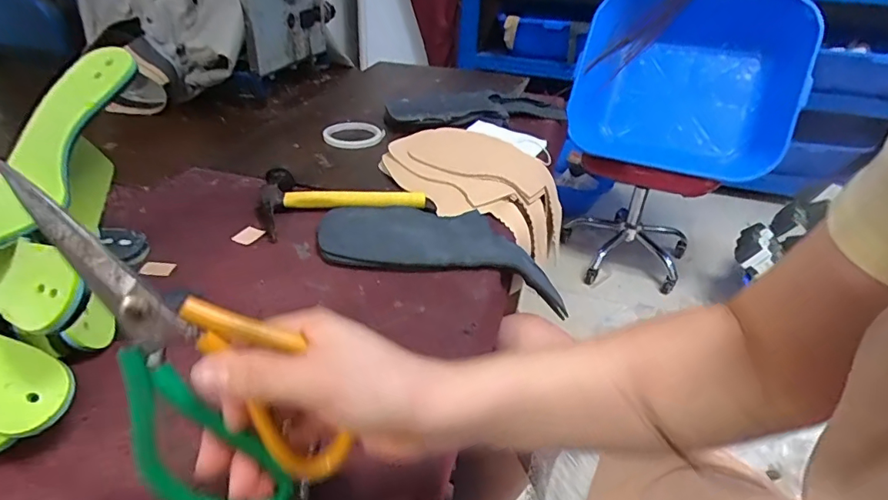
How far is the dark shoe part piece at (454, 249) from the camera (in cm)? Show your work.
Endpoints: (315, 231), (557, 290)
Physical size ≈ 28.9 cm
Apparent size = √((557 − 315)² + (290 − 231)²) = 249 px
Focal length ≈ 500 px
Depth = focal length × physical size ÷ apparent size = 500 × 28.9 ÷ 249 = 58.0 cm
